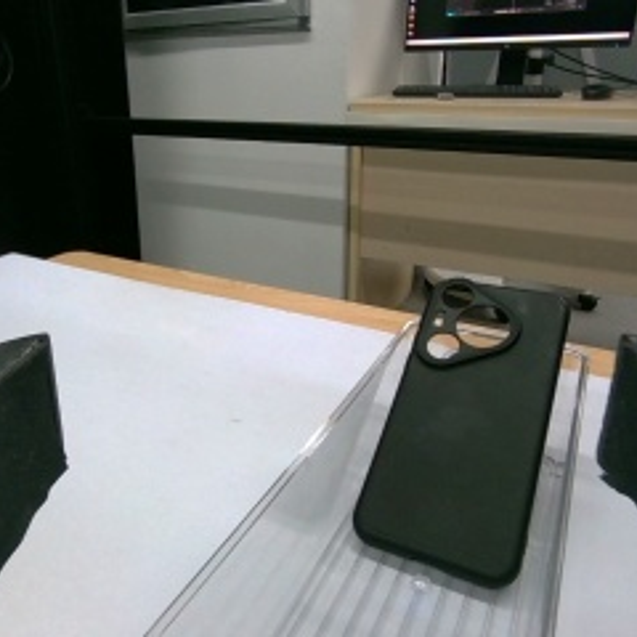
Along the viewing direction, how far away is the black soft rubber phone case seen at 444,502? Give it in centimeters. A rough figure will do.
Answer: 27 cm
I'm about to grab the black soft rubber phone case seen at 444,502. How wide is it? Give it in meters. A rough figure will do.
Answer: 0.07 m
